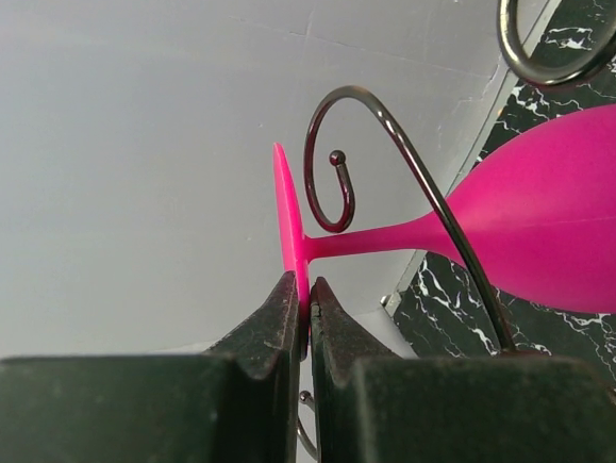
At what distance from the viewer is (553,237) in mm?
131

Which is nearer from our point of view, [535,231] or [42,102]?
[535,231]

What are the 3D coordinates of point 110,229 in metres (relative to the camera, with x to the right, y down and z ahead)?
(-0.203, -0.002, 0.428)

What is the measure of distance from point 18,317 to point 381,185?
1.435ft

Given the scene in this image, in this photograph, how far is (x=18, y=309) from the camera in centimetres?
44.0

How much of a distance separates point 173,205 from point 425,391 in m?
0.436

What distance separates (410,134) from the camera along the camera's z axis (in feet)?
1.596

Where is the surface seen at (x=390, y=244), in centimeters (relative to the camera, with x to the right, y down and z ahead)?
(3.0, 0.5, 15.0)

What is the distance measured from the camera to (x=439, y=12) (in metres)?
0.403

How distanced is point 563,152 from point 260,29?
0.983 ft

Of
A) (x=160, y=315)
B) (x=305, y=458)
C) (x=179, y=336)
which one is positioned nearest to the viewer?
(x=305, y=458)

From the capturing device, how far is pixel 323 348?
8.2cm

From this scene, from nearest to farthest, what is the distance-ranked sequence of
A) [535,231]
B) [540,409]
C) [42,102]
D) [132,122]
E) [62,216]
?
[540,409] < [535,231] < [42,102] < [132,122] < [62,216]

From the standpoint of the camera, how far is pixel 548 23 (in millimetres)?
414

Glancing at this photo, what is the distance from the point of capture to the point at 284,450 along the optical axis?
0.215 feet

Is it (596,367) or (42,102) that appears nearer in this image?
(42,102)

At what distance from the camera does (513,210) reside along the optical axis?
0.445 feet

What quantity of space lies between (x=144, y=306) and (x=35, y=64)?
0.942 ft

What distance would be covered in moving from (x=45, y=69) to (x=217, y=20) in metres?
0.141

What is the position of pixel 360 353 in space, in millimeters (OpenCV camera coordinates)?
(10, 23, 80)

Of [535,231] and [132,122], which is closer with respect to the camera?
[535,231]

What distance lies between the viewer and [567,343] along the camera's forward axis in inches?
16.23

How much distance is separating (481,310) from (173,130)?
40.5 centimetres
